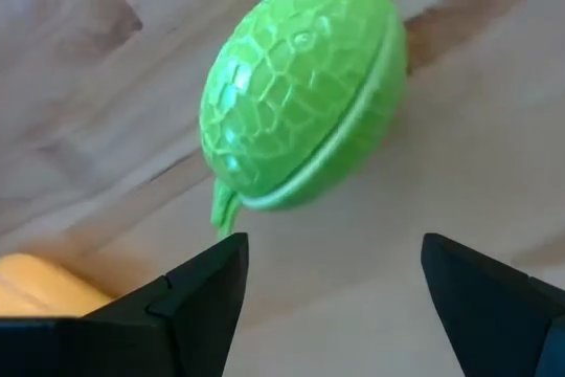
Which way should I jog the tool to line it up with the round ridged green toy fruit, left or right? left
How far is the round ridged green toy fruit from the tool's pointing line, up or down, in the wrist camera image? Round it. up by 0.05 m
